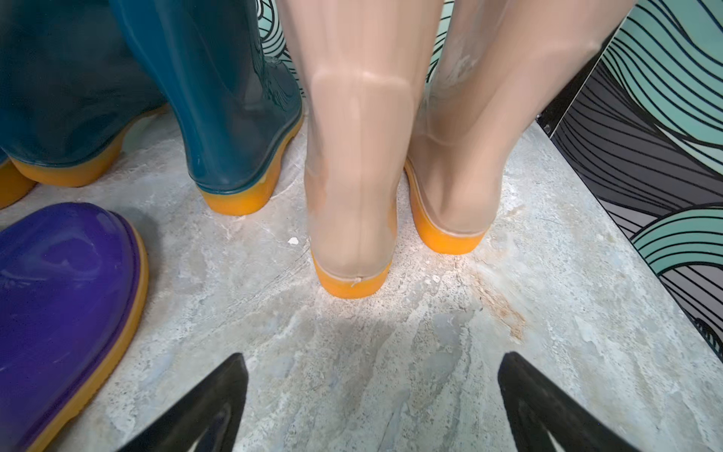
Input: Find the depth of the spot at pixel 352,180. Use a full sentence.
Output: The camera is separated from the spot at pixel 352,180 by 11.4cm.
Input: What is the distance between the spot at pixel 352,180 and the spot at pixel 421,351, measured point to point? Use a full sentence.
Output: The spot at pixel 352,180 and the spot at pixel 421,351 sit about 12.3cm from each other.
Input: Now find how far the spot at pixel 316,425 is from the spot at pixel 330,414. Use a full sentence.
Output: The estimated distance from the spot at pixel 316,425 to the spot at pixel 330,414 is 0.9cm.
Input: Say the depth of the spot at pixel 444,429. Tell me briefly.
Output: The scene depth at the spot at pixel 444,429 is 14.8cm.
